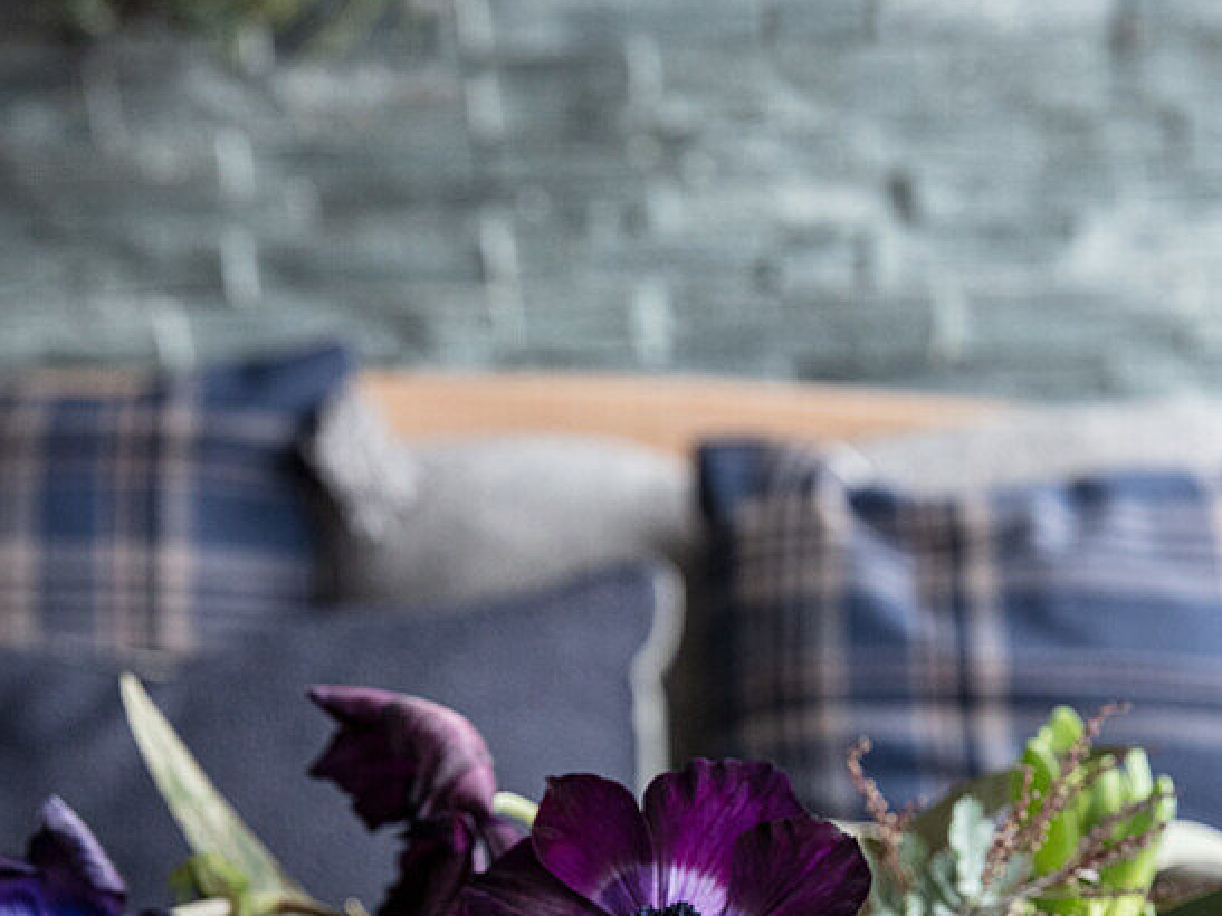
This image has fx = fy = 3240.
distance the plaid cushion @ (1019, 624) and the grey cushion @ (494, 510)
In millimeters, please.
I get 430 mm.
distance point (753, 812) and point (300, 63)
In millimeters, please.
I get 2002 mm.
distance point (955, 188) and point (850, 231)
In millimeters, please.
I get 94 mm.
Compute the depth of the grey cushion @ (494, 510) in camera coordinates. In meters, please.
It's about 2.146 m away.
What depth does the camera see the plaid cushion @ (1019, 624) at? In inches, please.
About 74.5 in from the camera.
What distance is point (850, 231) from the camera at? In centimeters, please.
Approximately 267.3 cm.
